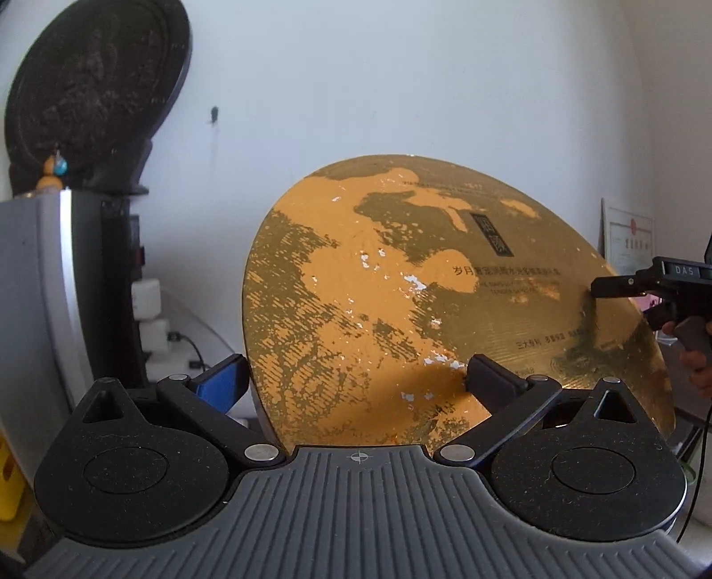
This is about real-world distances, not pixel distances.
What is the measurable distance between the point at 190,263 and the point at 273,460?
19.86 inches

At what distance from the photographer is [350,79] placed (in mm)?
508

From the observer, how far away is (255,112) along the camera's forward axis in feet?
1.553

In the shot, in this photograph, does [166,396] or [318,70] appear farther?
[318,70]

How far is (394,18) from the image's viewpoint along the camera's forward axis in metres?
0.500

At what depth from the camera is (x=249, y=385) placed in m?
0.126

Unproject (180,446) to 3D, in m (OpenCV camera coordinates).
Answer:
(-0.039, 0.036, 0.057)

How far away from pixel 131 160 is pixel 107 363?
28.4 centimetres

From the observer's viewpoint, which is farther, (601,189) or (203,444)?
(601,189)

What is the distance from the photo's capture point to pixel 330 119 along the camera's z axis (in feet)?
1.689

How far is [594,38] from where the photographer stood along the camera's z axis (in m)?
0.670

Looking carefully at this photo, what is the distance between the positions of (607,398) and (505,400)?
37 millimetres

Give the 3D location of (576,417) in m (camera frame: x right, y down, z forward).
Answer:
(0.054, 0.035, 0.066)

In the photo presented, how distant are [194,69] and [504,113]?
0.619m

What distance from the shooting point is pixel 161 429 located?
6.2cm

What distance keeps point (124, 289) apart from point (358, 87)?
493 mm

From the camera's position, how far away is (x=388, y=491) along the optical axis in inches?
1.97

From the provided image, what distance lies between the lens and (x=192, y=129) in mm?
446

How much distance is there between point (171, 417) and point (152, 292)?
38.4cm

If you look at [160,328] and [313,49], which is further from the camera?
[313,49]

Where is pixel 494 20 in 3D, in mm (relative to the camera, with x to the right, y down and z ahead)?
(312, -607, 560)

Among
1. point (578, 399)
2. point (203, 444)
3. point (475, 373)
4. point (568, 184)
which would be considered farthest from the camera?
point (568, 184)

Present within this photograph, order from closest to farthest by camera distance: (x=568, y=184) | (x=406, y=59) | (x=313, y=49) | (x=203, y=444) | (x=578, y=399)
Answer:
(x=203, y=444) → (x=578, y=399) → (x=313, y=49) → (x=406, y=59) → (x=568, y=184)
